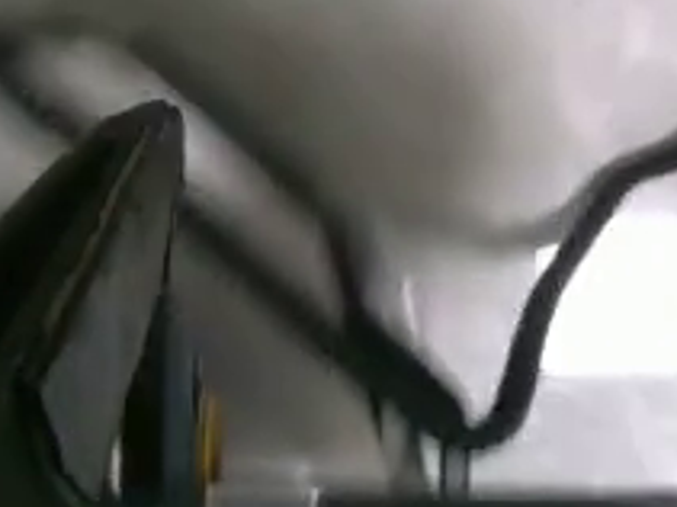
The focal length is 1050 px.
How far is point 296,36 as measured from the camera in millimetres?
795

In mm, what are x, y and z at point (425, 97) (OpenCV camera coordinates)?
(68, -121, 812)

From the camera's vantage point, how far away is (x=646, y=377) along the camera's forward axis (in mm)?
864

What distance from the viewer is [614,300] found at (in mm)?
845

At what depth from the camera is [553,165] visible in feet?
2.69

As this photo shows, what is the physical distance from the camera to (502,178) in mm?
830

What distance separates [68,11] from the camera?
80.4 cm

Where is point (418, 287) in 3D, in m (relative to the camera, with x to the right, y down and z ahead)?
(0.067, 0.027, 0.870)

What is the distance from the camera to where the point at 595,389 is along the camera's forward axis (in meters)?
0.87

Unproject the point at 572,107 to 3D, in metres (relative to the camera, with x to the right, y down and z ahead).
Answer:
(0.183, -0.114, 0.804)

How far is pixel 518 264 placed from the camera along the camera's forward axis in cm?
85.4

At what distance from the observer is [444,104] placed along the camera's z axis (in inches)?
32.00
